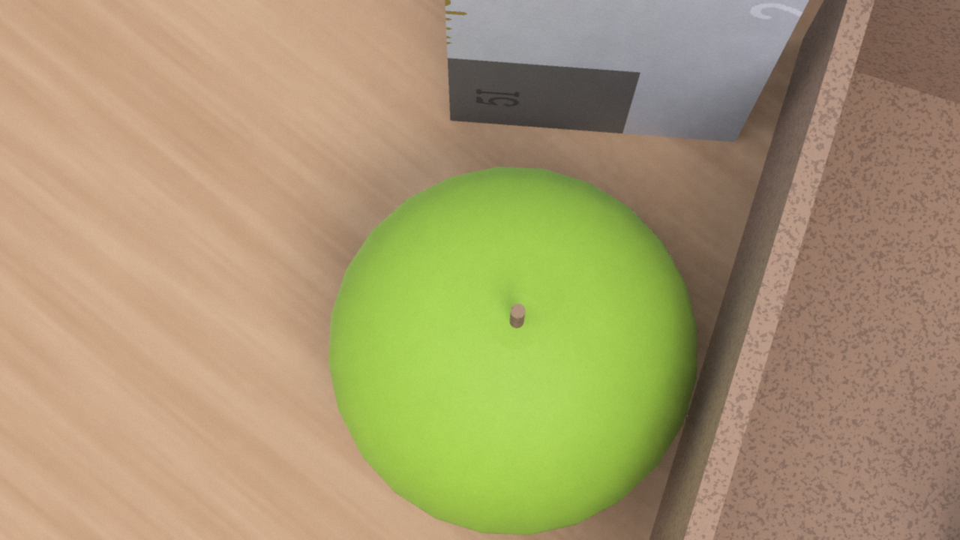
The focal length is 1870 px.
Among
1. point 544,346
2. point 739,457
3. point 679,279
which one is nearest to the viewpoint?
point 544,346

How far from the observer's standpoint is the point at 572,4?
31.8 cm

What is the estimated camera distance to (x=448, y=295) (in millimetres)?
325

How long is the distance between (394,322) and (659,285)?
0.158 ft

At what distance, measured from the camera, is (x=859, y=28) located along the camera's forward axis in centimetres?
32.2

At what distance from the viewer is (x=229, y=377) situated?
385mm

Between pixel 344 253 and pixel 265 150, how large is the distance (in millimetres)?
28

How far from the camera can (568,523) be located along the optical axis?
343mm

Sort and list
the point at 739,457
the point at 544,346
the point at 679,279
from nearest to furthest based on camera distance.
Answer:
1. the point at 544,346
2. the point at 679,279
3. the point at 739,457

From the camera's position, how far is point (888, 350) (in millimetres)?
384

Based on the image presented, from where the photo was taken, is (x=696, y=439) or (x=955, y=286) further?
(x=955, y=286)

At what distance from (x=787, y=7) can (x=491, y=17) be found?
0.052 metres

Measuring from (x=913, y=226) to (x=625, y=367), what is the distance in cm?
9.4

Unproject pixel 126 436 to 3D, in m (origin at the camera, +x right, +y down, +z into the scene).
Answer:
(-0.072, 0.034, 0.383)

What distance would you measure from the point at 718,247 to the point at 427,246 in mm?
84

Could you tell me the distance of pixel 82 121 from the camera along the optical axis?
1.298 feet

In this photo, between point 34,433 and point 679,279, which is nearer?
point 679,279

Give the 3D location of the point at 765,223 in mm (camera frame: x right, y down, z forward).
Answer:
(52, -8, 344)

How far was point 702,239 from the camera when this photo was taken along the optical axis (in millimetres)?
391

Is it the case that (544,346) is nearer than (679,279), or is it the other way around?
(544,346)

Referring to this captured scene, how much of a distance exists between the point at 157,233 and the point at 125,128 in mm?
24

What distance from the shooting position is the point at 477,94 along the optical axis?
14.76 inches

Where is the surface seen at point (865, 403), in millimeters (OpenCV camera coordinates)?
(79, 27, 382)
